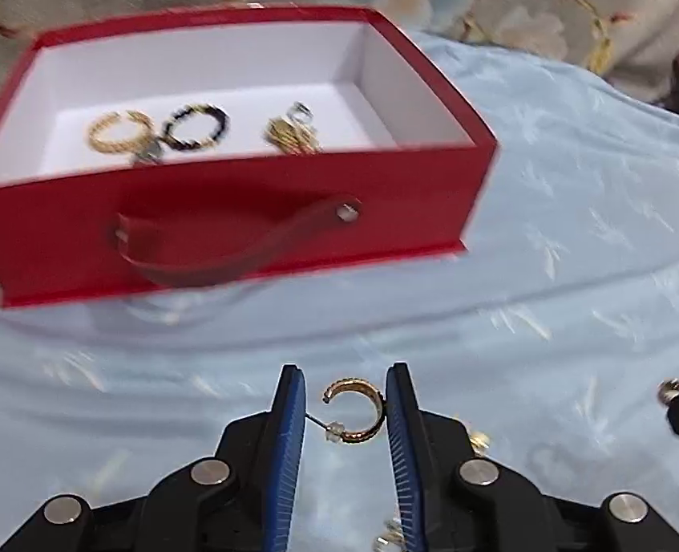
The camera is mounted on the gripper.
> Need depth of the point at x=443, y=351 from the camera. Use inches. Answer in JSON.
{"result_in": 11.0}
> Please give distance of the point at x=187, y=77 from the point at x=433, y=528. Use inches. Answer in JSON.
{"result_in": 18.2}
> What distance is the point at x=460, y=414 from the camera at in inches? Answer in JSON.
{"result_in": 9.9}
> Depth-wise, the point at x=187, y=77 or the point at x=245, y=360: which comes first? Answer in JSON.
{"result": "point at x=245, y=360"}
